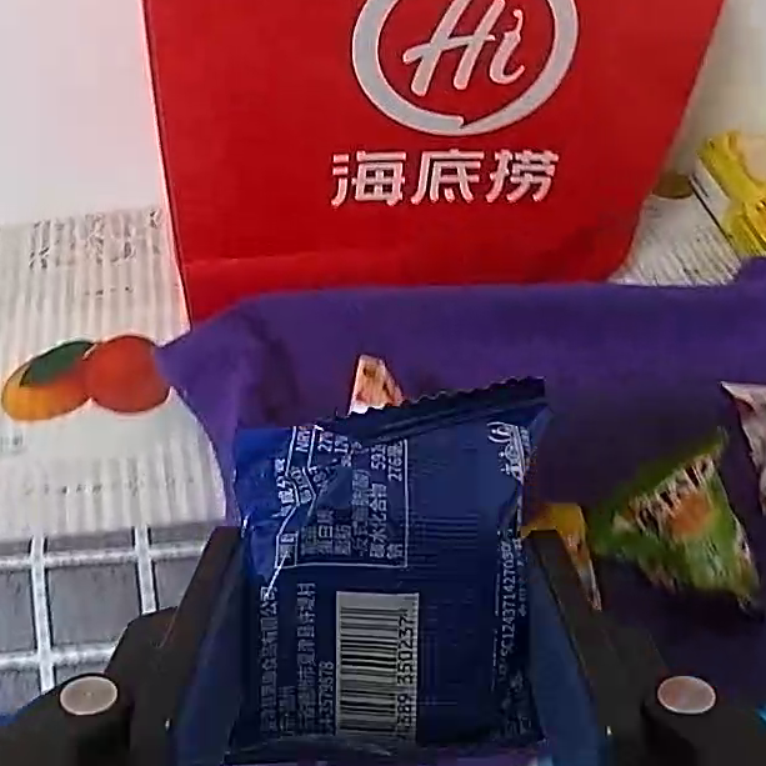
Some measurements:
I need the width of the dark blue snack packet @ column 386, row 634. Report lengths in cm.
3.9 cm
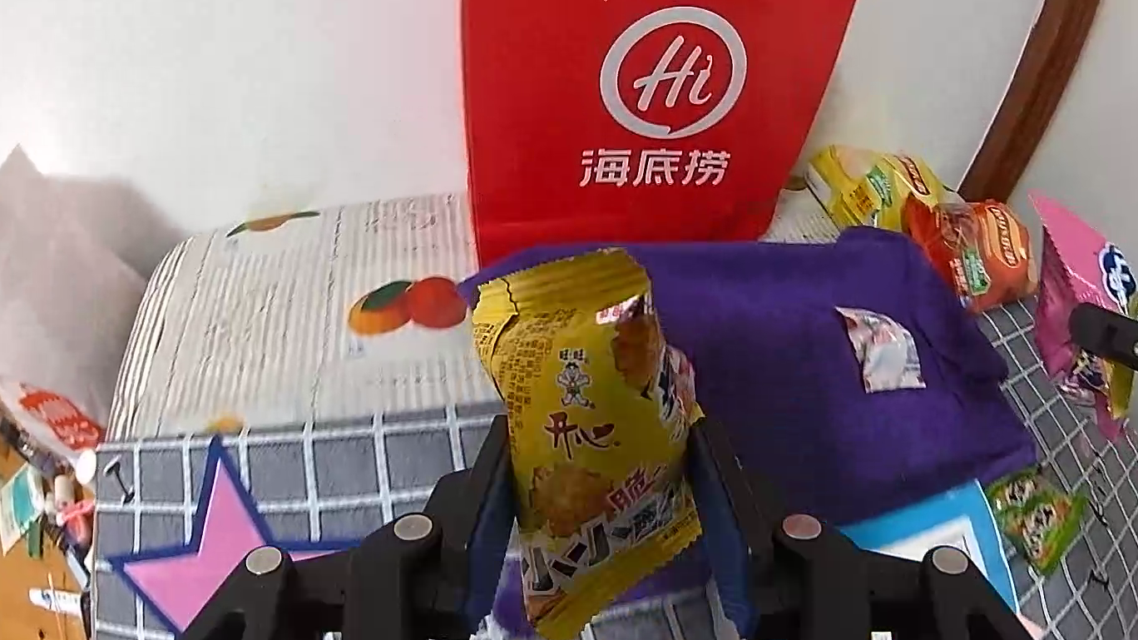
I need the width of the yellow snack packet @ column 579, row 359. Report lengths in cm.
3.6 cm
